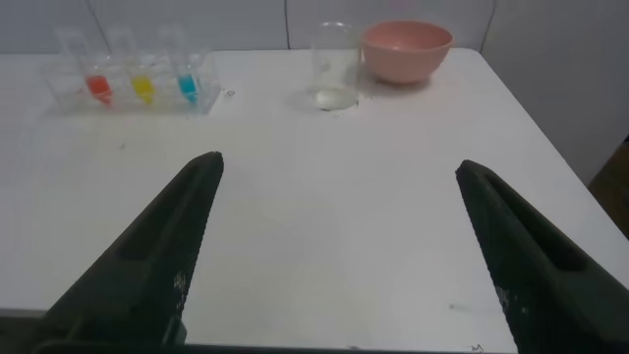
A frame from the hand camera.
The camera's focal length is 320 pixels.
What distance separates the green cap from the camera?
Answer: I can't see the green cap here.
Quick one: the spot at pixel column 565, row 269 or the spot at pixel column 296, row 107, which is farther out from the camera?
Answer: The farther one is the spot at pixel column 296, row 107.
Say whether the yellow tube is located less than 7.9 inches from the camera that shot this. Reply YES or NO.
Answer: NO.
